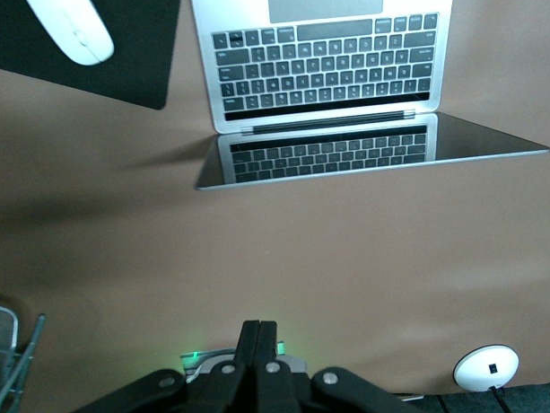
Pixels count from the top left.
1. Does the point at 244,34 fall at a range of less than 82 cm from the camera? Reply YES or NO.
YES
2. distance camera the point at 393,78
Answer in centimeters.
44.2 cm
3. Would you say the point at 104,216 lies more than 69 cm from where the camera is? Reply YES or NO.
NO
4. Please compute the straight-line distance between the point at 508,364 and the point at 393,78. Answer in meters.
0.684 m
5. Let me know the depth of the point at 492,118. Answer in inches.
19.0 in
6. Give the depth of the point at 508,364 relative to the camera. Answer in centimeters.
73.4 cm
